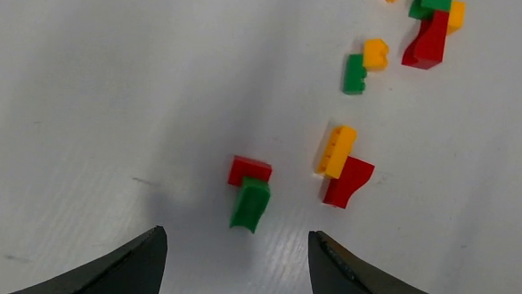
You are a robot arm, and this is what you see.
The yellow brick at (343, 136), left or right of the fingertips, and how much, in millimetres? 62mm to the right.
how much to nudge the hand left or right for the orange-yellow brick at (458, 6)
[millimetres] Roughly 135mm to the right for the orange-yellow brick at (458, 6).
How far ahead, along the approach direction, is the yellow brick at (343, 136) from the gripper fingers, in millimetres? Around 82mm forward.
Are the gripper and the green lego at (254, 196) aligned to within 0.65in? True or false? false
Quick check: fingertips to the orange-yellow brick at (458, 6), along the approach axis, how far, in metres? Close to 0.152m.
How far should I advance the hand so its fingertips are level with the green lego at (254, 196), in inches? 1.8in more.
